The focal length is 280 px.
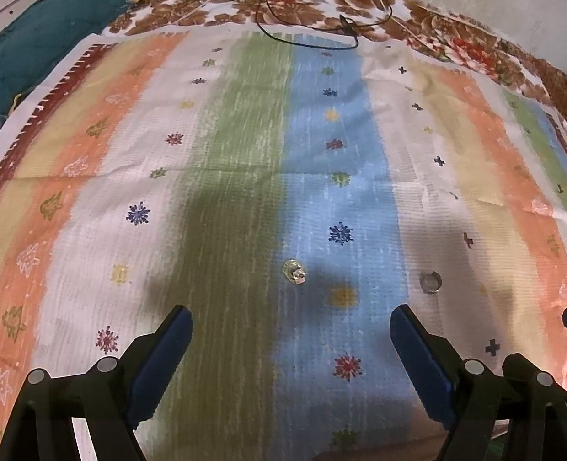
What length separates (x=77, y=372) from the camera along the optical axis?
159 millimetres

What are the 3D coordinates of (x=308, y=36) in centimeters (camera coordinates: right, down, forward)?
(4.8, -39.2, 46.8)

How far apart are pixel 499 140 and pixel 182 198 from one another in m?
0.497

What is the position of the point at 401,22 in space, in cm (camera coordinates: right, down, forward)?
(29.8, -53.7, 52.9)

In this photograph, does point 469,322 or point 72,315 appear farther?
point 469,322

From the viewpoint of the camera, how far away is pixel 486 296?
218 mm

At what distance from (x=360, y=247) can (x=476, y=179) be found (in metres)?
0.207

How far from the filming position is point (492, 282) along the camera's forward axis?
0.227 m

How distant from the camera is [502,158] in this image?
1.102 ft

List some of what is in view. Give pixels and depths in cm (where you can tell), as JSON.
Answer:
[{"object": "teal cushion", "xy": [20, 56]}, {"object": "black cable", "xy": [348, 25]}, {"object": "clear stone", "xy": [294, 271]}, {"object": "plain silver ring", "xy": [430, 281]}, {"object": "striped cloth", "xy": [239, 189], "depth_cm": 26.6}]

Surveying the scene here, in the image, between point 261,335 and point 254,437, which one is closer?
point 254,437

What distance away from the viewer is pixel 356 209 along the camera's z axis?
0.263m

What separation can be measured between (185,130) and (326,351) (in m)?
0.278

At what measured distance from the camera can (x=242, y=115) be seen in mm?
322

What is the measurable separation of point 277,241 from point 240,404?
136 millimetres

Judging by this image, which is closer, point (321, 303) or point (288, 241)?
point (321, 303)

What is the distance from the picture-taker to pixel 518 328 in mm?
202

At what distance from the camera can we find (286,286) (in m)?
0.222
